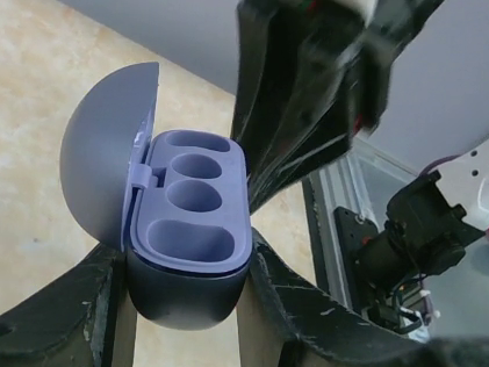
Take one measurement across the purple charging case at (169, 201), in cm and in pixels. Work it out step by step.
Actual size ≈ 5.9 cm
Opposite edges: (92, 89), (237, 299)
Size in pixels = sqrt((237 - 92)^2 + (299 - 89)^2) = 255 px
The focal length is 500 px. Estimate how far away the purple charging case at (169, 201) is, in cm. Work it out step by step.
Distance from the camera = focal length * actual size / size in pixels = 500 * 5.9 / 255 = 11.6 cm
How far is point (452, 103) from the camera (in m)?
0.803
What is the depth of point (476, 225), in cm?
49.6
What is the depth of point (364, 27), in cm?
22.6
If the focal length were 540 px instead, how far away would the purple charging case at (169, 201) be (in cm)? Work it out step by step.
Distance from the camera = focal length * actual size / size in pixels = 540 * 5.9 / 255 = 12.5 cm
